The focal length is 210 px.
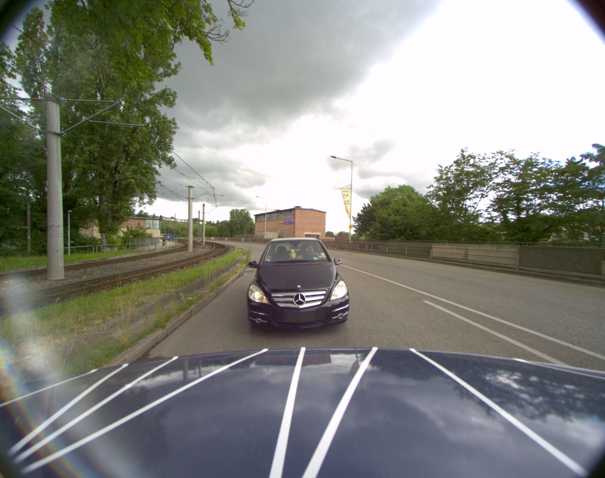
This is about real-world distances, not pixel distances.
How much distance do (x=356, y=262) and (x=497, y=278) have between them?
270 inches

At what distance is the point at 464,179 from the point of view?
16.5 meters

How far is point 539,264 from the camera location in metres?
7.43

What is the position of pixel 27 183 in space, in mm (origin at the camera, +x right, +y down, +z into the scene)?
(-23369, -4861, 17966)

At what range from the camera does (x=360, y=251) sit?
20.1 m

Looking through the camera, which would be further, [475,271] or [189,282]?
[475,271]

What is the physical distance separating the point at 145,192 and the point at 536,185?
1285 inches

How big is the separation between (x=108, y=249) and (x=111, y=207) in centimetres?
414

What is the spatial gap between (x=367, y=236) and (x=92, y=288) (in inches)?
1037

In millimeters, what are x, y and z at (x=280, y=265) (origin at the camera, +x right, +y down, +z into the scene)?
(-592, 633, 5456)

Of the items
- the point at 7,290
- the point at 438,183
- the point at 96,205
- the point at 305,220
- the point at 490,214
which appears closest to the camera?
the point at 7,290

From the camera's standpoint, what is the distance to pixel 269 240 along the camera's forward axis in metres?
44.7

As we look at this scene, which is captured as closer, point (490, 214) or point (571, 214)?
point (571, 214)

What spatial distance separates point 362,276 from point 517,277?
5428 mm

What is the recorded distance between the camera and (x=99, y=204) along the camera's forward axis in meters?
20.6

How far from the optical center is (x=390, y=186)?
40.4 meters

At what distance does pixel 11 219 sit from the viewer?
17571 millimetres

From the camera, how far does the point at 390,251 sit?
629 inches

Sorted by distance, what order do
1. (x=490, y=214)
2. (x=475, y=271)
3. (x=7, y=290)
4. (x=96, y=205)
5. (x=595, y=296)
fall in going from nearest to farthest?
(x=595, y=296), (x=7, y=290), (x=475, y=271), (x=490, y=214), (x=96, y=205)

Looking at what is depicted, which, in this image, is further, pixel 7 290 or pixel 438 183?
pixel 438 183

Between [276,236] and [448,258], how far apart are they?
149 ft

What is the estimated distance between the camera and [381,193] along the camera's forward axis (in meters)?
42.2

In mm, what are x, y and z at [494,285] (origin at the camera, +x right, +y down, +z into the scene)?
(6179, 1432, 6860)
